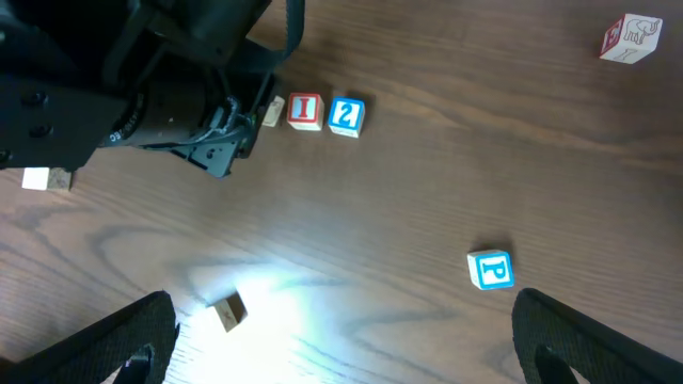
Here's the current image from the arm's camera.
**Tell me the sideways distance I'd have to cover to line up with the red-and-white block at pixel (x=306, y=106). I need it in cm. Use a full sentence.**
The arm's lateral step to align the jaws with the red-and-white block at pixel (x=306, y=106) is 3.3 centimetres to the left.

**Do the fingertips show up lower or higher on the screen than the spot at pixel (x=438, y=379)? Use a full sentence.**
In the photo, the fingertips appear higher than the spot at pixel (x=438, y=379).

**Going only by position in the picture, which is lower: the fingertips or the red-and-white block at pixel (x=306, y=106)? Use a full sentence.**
In the picture, the fingertips appear lower than the red-and-white block at pixel (x=306, y=106).

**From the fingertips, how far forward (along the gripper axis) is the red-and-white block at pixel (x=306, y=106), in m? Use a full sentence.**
Measured along the approach axis, the fingertips are short of the red-and-white block at pixel (x=306, y=106) by 0.272 metres.

